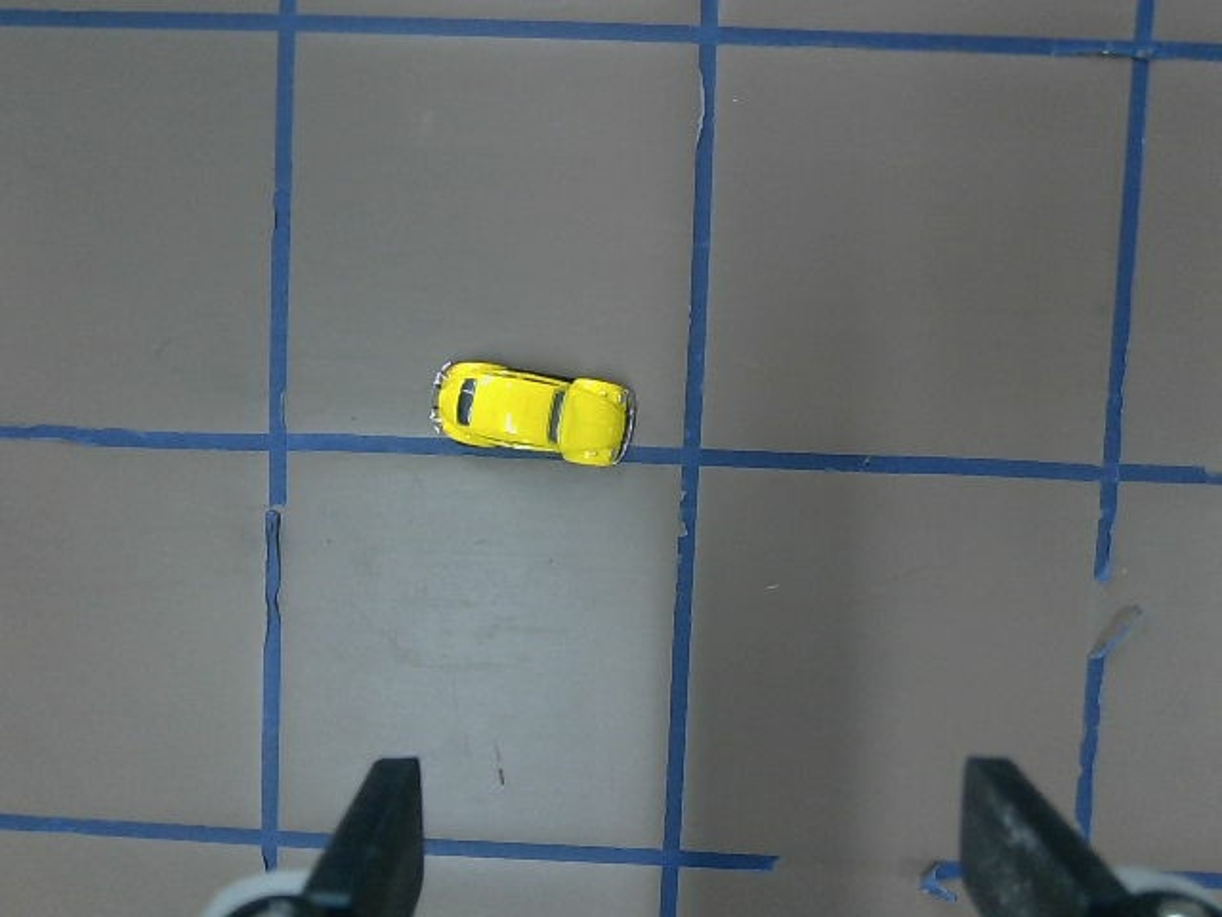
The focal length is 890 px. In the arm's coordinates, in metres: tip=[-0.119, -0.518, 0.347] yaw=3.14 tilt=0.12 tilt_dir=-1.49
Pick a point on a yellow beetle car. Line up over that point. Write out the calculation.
Yellow beetle car: at (485, 402)
Where the gripper would land: (649, 562)
Error right in the image ≈ -0.087 m
Error up in the image ≈ 0.093 m
Image right, in the arm's axes = (cos(yaw), sin(yaw)) = (cos(3.14), sin(3.14)) = (-1.000, 0.002)
Image up, in the arm's axes = (-sin(yaw), cos(yaw)) = (-0.002, -1.000)
Move = error right · image right + error up · image up = -0.087 · (-1.000, 0.002) + 0.093 · (-0.002, -1.000) = (0.087, -0.093) m
Goal = tip + move = (-0.119, -0.518) + (0.087, -0.093) = (-0.032, -0.611) m
Distance to move = √(0.087² + (-0.093)²) = 0.127 m
Already lined up (within 0.02 m)? 0.127 ≥ 0.02, so no
